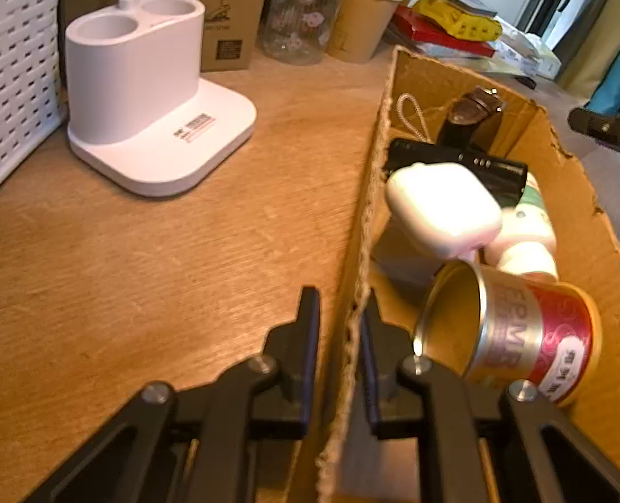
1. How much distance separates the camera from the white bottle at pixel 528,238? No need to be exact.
0.15 metres or so.
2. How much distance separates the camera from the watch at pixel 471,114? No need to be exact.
0.17 metres or so.
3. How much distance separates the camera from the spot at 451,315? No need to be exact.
0.12 metres or so.
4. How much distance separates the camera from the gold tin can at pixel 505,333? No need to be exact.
0.09 metres or so.
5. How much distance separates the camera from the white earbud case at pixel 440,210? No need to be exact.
0.13 metres or so.
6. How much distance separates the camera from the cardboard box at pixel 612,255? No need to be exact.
0.12 metres or so.
